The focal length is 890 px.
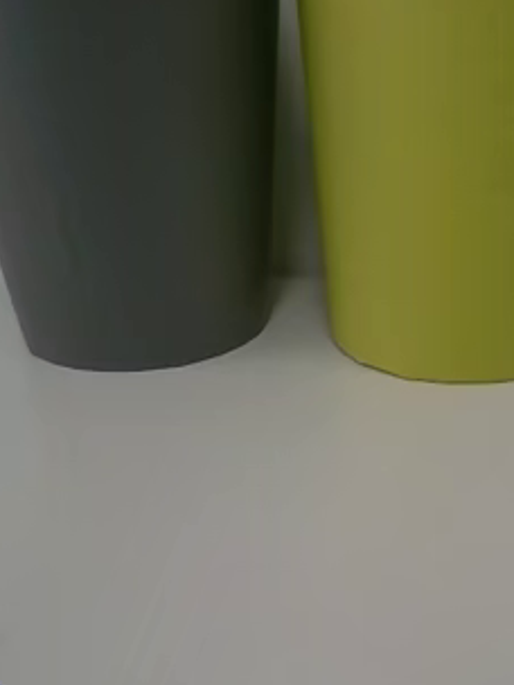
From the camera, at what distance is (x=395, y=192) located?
17.75 inches

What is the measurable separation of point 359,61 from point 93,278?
7.16 inches

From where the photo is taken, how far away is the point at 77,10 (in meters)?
0.436

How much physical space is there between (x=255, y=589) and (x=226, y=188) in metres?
0.250

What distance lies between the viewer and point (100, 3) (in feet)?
1.427

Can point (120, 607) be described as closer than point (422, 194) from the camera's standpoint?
Yes

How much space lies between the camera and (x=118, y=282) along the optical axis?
0.501 meters

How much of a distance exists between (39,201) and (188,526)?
0.687ft

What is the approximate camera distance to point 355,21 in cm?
42.7

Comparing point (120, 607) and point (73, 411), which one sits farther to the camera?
point (73, 411)

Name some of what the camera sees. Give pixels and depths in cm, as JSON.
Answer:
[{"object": "gray bin", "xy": [111, 131], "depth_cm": 46.5}]

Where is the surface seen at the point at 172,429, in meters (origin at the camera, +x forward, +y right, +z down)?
(0.455, -0.042, 0.045)

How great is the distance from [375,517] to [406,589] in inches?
2.00

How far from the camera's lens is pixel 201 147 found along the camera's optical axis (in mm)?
483

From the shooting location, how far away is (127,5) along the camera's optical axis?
43.7 cm

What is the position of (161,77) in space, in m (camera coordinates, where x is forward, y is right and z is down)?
(0.457, -0.046, -0.128)

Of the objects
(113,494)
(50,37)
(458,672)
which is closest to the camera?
(458,672)

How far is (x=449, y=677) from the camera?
0.906 ft
